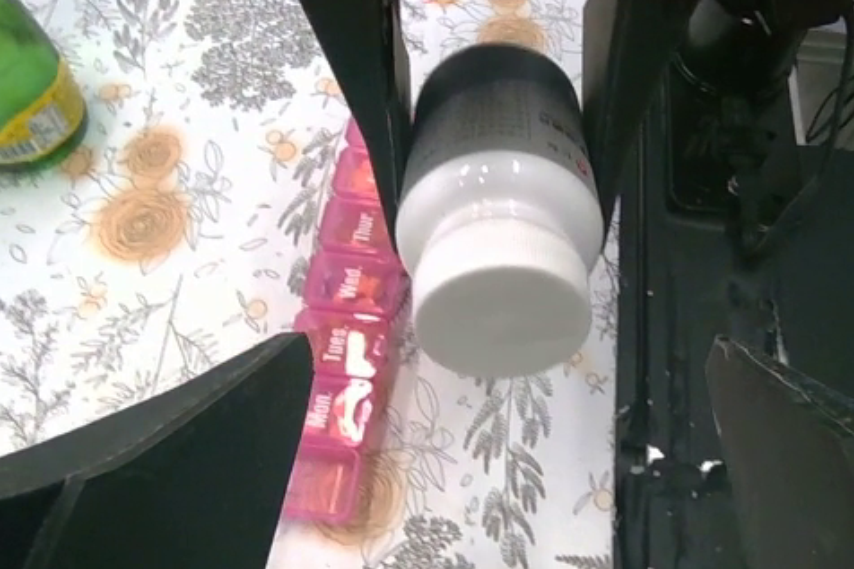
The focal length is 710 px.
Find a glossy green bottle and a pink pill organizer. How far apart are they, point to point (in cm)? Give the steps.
Glossy green bottle: pixel (18, 96), depth ≈ 31.3 cm
Pink pill organizer: pixel (348, 316), depth ≈ 30.0 cm
Offset across the image ≈ 18.2 cm
Depth offset = 31.3 - 30.0 = 1.3 cm
Distance = sqrt(offset across the image^2 + depth offset^2) = sqrt(18.2^2 + 1.3^2) = 18.2 cm
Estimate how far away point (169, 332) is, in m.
0.318
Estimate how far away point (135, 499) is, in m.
0.081
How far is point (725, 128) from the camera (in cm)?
37.6
